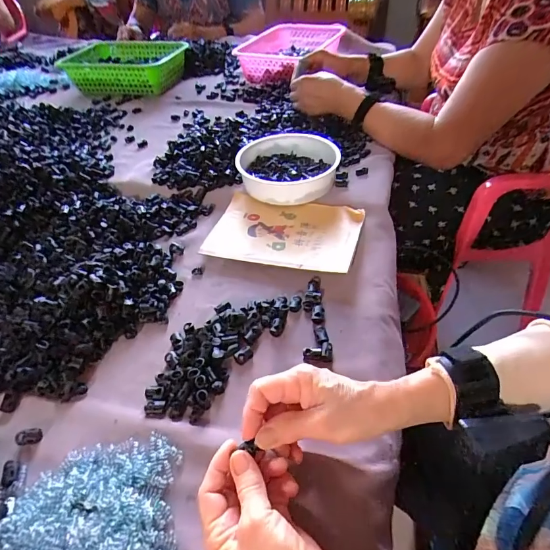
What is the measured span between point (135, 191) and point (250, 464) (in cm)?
50.9

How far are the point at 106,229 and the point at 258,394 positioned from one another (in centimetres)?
38.0

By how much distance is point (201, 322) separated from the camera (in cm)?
43.8

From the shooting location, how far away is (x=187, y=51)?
1.006 metres

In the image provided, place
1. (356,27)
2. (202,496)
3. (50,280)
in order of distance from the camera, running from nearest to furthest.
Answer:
(202,496)
(50,280)
(356,27)

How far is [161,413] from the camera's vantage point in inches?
14.49

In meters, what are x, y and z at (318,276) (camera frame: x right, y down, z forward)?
(0.056, 0.002, 0.479)

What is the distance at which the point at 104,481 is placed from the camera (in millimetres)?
318

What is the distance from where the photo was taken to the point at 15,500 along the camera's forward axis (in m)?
0.314

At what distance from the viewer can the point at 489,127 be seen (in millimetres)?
643

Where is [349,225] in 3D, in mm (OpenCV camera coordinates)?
(105, -70, 537)

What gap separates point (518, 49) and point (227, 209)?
0.477m

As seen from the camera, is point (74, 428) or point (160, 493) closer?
point (160, 493)

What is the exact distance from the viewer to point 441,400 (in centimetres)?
29.8

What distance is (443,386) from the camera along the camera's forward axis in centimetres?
29.8

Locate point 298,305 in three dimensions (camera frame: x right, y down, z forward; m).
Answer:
(0.028, 0.037, 0.452)

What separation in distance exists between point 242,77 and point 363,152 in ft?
1.664

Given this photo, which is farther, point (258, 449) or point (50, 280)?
point (50, 280)

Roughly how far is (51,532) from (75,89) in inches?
41.28

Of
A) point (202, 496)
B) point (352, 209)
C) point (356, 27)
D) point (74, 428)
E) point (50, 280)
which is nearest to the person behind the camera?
point (202, 496)

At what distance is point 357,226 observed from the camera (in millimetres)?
533

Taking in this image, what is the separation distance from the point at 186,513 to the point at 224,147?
0.556 m

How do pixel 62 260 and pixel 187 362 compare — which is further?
pixel 62 260
